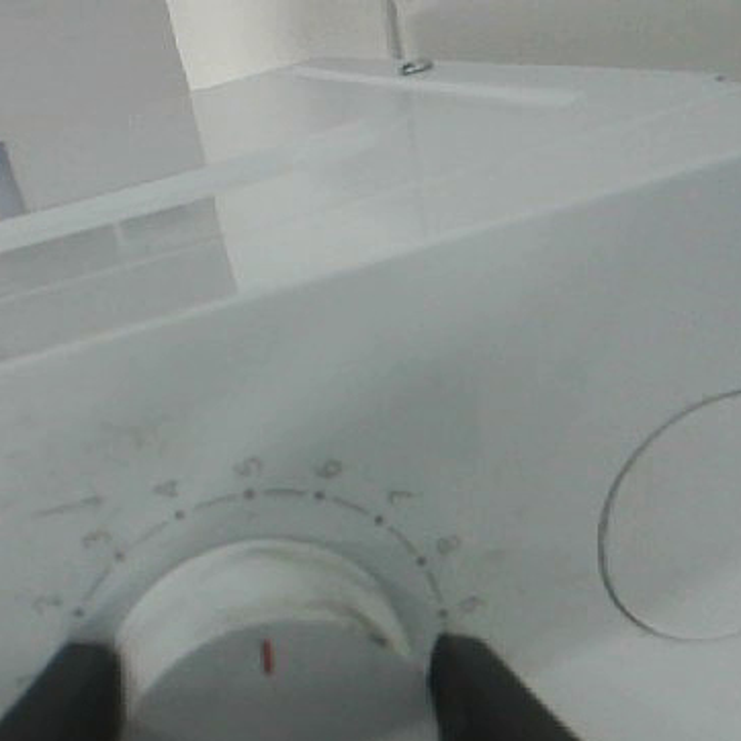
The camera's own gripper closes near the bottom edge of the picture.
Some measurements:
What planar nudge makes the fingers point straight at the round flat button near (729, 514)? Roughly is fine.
0.06 m to the right and 0.02 m up
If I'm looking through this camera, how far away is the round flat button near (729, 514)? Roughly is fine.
about 0.13 m
